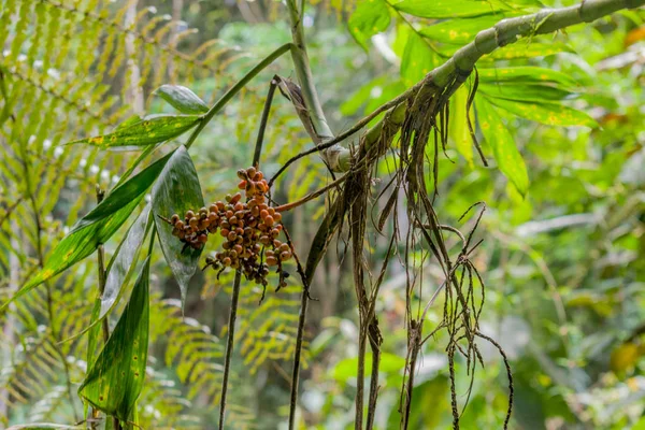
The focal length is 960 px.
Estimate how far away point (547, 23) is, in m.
1.029
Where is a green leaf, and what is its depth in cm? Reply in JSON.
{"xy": [122, 357], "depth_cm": 108.1}
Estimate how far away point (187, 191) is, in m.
1.111
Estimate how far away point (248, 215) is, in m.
1.049
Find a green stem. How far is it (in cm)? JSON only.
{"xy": [237, 90], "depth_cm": 120.0}
